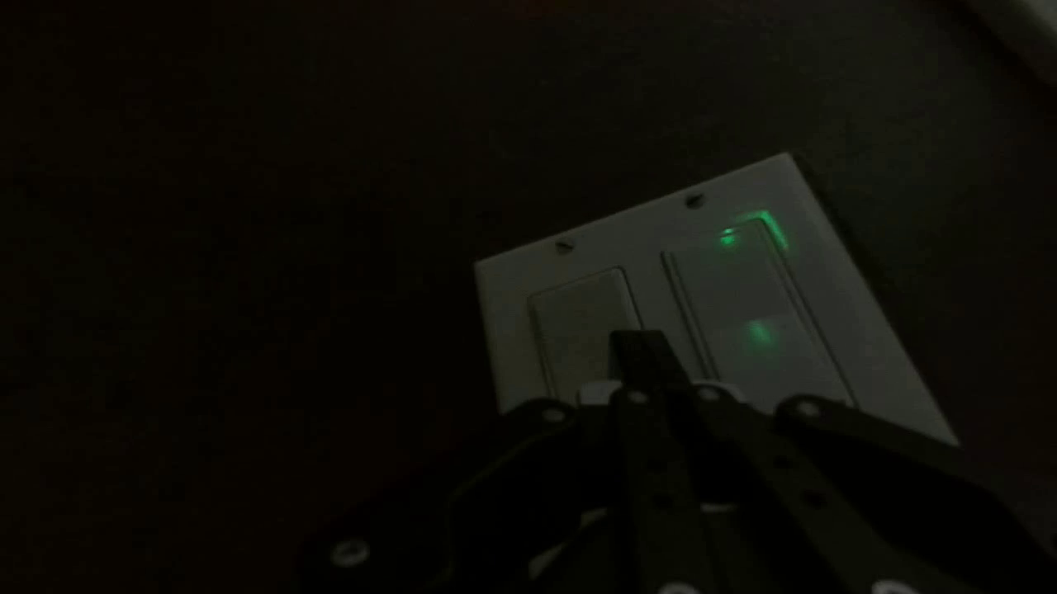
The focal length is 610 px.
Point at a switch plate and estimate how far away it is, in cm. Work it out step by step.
Position in the image: (652, 288)
Edges: (475, 268), (875, 299)
Apparent size = √((875 − 475)² + (299 − 268)²) = 401 px
Actual size ≈ 12.2 cm
Depth = focal length × actual size / apparent size = 610 × 12.2 / 401 = 18.6 cm
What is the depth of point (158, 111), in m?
0.312
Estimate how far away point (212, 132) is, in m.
0.293
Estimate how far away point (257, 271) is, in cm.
24.7
